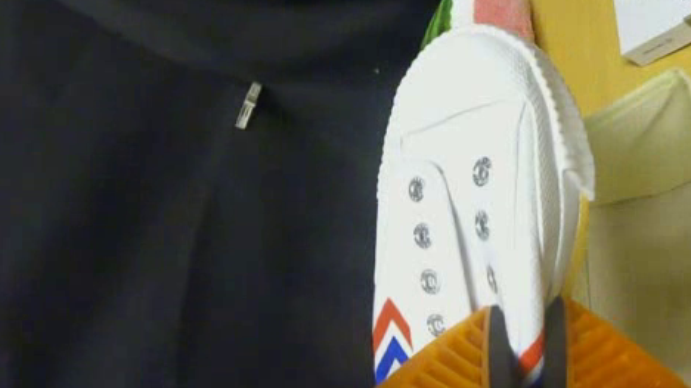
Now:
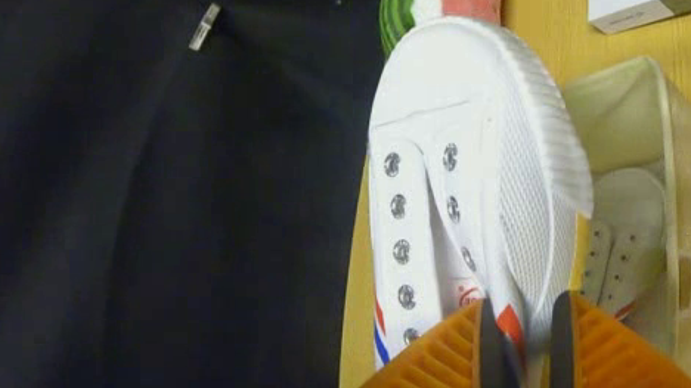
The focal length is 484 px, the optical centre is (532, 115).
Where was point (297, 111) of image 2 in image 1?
[351, 177]
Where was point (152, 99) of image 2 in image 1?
[205, 174]
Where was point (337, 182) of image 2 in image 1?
hidden
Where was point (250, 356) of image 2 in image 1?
out of view
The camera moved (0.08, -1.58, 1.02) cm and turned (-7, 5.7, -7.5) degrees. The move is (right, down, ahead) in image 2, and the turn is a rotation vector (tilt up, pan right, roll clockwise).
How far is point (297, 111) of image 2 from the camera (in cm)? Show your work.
Match in image 1: (351, 177)
Lens distortion: too large to triangulate
Depth by eye ≈ 99.7 cm
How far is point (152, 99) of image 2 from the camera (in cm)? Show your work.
Match in image 1: (205, 174)
Lens distortion: too large to triangulate
Depth by eye ≈ 74.7 cm
